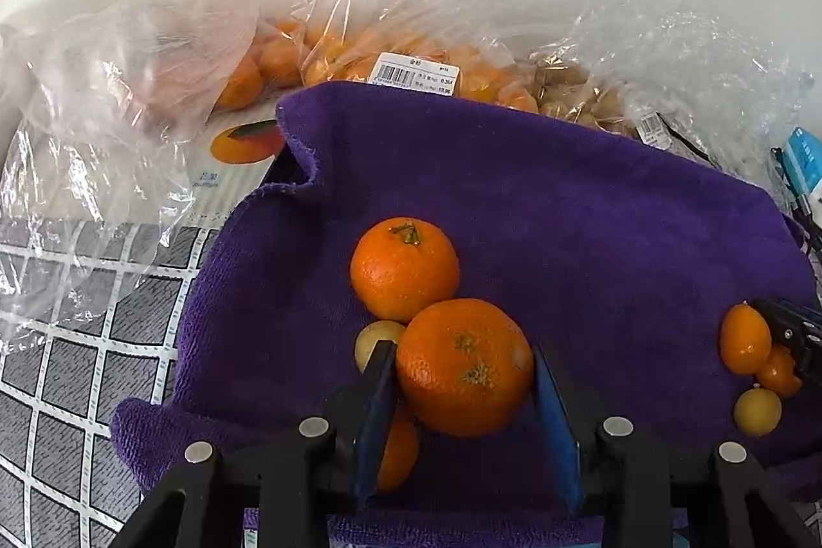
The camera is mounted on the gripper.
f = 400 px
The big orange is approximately 4 cm in width.
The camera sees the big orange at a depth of 10 cm.
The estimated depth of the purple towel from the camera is 22 cm.
